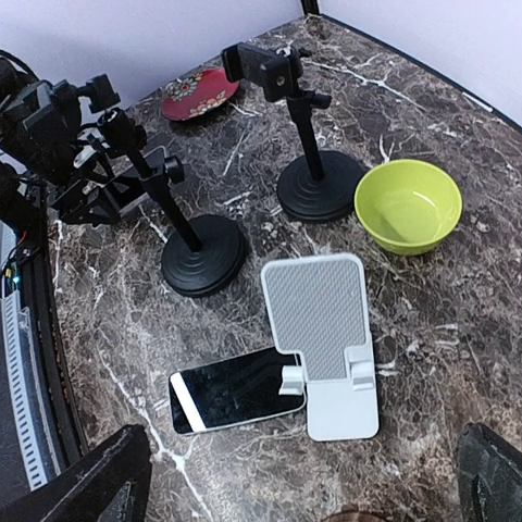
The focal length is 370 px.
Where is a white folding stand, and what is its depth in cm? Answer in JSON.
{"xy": [315, 296], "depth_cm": 23.8}
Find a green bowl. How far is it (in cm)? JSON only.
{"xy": [407, 201], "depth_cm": 41.6}
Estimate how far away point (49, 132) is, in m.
0.213
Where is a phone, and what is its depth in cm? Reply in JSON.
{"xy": [231, 392], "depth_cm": 35.6}
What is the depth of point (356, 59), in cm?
60.4
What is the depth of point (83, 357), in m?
0.420
